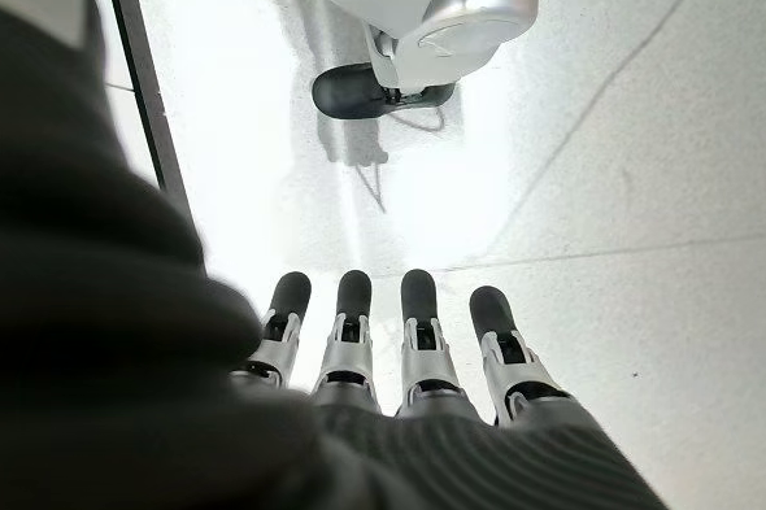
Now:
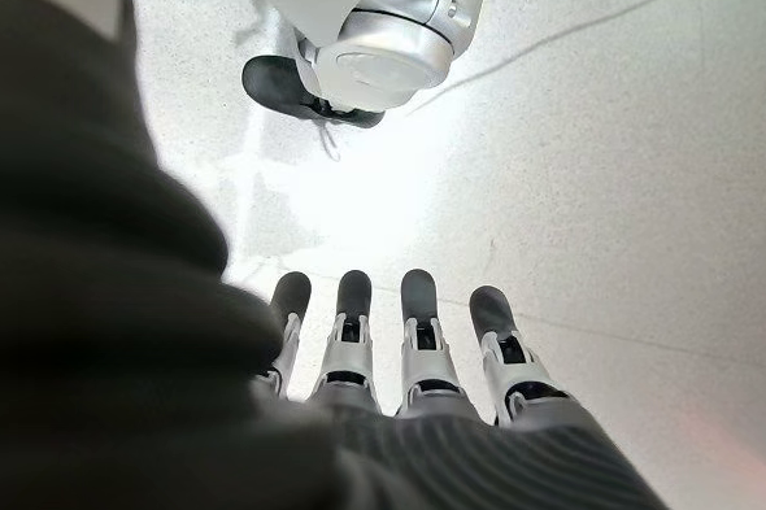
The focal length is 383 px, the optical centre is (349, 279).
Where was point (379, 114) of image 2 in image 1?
[453, 85]
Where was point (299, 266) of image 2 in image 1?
[417, 267]
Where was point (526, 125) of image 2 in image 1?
[618, 32]
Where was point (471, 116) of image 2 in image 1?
[551, 49]
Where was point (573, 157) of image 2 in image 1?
[687, 44]
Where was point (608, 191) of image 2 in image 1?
[745, 65]
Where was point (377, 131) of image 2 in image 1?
[455, 106]
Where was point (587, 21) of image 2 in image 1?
out of view
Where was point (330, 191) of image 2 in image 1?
[426, 182]
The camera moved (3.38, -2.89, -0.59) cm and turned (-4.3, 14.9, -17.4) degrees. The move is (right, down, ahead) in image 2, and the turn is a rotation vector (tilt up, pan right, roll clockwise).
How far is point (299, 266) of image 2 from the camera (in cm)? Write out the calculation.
Match in image 1: (417, 267)
Lens distortion: small
Corrected for the turn = (417, 267) rotated by (4.3, -14.9, 17.4) degrees = (323, 244)
Shift in x = 323 - 299 = 24 px
Pixels from centre = 323 - 349 = -26 px
Depth = (focal length · move right - pixels from centre · move ahead) / shift = (383 · 3.38 - (-26) · (-0.59)) / 24 = (1294.54 - 15.34) / 24 = 1279.2 / 24 = 53.3 cm
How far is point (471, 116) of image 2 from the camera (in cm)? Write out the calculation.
Match in image 1: (551, 49)
Lens distortion: small
Corrected for the turn = (551, 49) rotated by (4.3, -14.9, 17.4) degrees = (500, 91)
Shift in x = 500 - 471 = 29 px
Pixels from centre = 500 - 349 = 151 px
Depth = (focal length · move right - pixels from centre · move ahead) / shift = (383 · 3.38 - 151 · (-0.59)) / 29 = (1294.54 - (-89.09)) / 29 = 1383.63 / 29 = 47.7 cm
